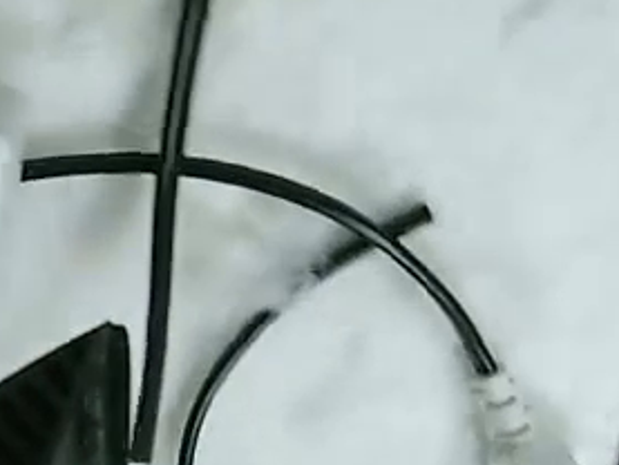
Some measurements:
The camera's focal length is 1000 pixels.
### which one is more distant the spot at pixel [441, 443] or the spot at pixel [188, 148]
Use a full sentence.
Between the spot at pixel [441, 443] and the spot at pixel [188, 148], the object deeper in the scene is the spot at pixel [441, 443].

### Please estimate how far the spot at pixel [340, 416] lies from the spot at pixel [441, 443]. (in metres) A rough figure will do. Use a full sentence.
distance from the spot at pixel [340, 416] to the spot at pixel [441, 443] is roughly 0.02 meters

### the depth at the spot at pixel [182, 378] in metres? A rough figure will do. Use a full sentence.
The photo places the spot at pixel [182, 378] at a depth of 0.20 meters.

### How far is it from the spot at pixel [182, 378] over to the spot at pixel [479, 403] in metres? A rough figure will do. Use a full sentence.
The Euclidean distance from the spot at pixel [182, 378] to the spot at pixel [479, 403] measures 0.06 meters.

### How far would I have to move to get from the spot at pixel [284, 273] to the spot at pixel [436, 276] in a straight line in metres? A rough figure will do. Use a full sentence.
The real-world distance between the spot at pixel [284, 273] and the spot at pixel [436, 276] is approximately 0.03 meters.

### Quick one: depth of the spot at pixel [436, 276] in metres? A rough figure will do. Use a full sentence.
The z-distance from the camera to the spot at pixel [436, 276] is 0.20 meters.

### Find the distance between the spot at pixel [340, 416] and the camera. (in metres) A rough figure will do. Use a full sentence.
The estimated depth of the spot at pixel [340, 416] from the camera is 0.21 meters.

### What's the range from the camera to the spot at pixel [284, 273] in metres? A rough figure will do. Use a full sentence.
The distance from the camera to the spot at pixel [284, 273] comes out to 0.19 meters.

